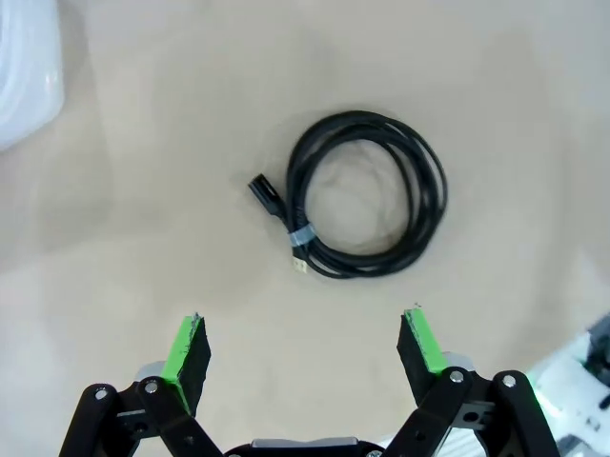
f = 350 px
In this image, the depth of the table at x=144, y=268 is roughly 264 millimeters.
The estimated distance from pixel x=24, y=182 to the table at x=144, y=268 is 142 millimeters.
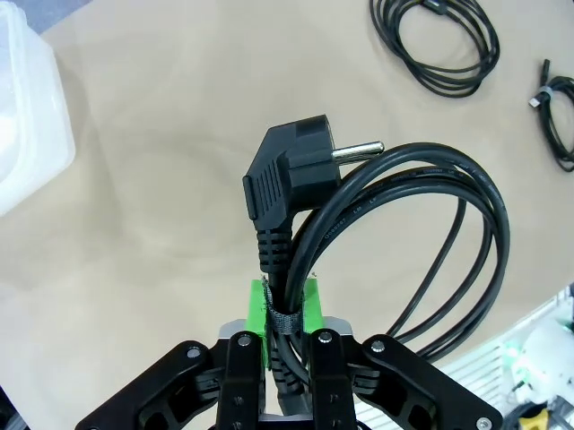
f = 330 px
In this image, the depth of the black plug at x=287, y=170 is roughly 119 millimeters.
The estimated distance from pixel x=346, y=414 to the black plug at x=287, y=170 is 84 millimeters.
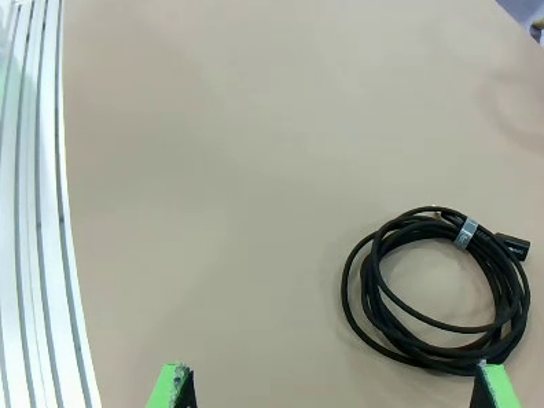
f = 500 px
In this image, the depth of the table at x=219, y=117 is roughly 463 millimeters.
The estimated distance from the table at x=219, y=117 to pixel x=528, y=193 is 300 millimeters.
